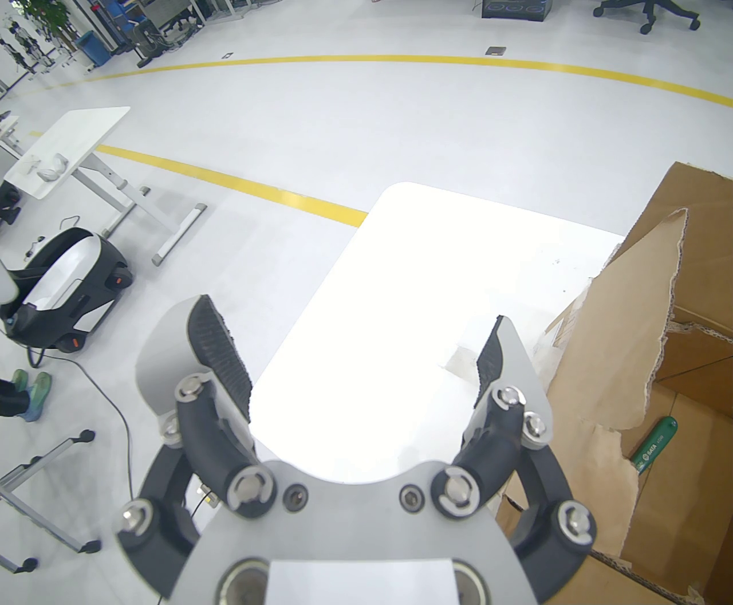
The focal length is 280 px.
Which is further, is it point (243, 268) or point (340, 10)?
point (340, 10)

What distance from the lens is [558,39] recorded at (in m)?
1.627

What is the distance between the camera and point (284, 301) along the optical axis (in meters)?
1.260

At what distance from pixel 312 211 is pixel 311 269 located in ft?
1.193

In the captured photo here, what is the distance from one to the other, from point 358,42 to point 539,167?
1930 mm

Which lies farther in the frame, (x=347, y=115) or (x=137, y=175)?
(x=137, y=175)

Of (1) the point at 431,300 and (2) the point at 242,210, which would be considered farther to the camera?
(2) the point at 242,210

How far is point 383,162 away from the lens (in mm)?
1490

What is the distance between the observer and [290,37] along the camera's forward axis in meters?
2.464

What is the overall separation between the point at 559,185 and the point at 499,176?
26.3cm

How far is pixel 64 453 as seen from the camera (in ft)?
3.973

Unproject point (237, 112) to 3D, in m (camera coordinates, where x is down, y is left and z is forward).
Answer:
(-1.517, 0.946, 2.086)

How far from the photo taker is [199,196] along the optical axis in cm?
174.3

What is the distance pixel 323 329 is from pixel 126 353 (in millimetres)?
1435

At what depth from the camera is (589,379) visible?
0.187m

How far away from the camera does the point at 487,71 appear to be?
5.323ft

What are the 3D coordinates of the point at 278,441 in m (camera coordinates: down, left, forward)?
(0.224, 0.130, 0.443)
